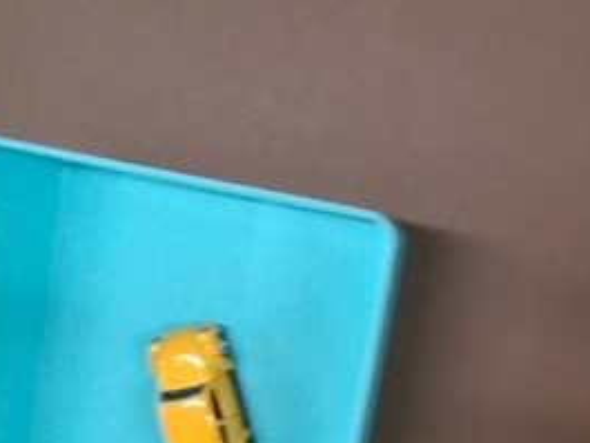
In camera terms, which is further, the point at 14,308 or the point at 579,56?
the point at 14,308

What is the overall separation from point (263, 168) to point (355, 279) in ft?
0.290

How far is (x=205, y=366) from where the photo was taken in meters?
0.536

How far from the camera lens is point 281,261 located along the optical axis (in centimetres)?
54.8

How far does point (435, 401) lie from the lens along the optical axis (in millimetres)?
525

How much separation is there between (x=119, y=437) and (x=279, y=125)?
0.229m

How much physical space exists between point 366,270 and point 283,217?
0.061m

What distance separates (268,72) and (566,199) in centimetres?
19.6

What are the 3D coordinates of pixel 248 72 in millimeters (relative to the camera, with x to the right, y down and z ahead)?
(-26, -89, 550)

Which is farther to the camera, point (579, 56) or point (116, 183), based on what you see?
point (116, 183)

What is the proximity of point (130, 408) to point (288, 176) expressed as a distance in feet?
0.605

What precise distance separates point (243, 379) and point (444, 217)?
165mm

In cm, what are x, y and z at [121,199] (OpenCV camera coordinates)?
(-10.7, -1.2, 57.3)

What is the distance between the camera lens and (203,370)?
535mm

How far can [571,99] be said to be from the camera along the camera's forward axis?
498 millimetres

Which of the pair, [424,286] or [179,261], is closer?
[424,286]

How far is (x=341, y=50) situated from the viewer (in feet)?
1.753

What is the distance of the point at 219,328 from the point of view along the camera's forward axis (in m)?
0.552

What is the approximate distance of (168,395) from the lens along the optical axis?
53.4 centimetres

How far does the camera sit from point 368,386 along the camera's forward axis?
1.518 feet

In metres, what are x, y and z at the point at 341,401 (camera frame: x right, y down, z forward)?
(0.029, 0.114, 0.540)
